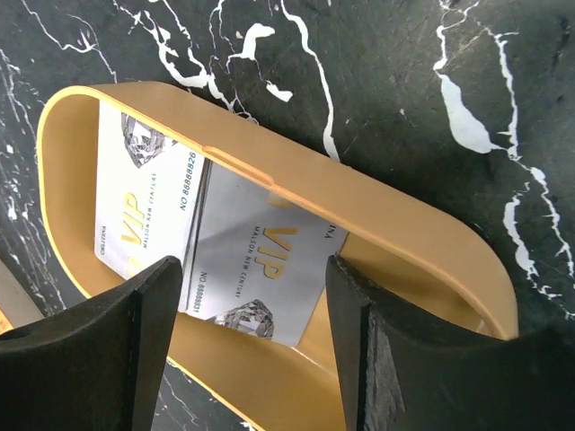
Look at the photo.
* **the spot at 63,139 depth from viewpoint (cm):** 15.8
* **dist the spot at 304,226 to the spot at 561,84 (cm):** 8.7
* **sensor-to-spot at 561,84 distance (cm):** 10.6
* **farther one between the spot at 338,217 and the spot at 278,77:** spot at 278,77
* **nearest pick (the spot at 304,226, the spot at 535,27):** spot at 535,27
* **depth of the spot at 574,93 (cm):** 10.5
* **3D dist the spot at 63,139 to the spot at 338,217 (cm):** 12.5
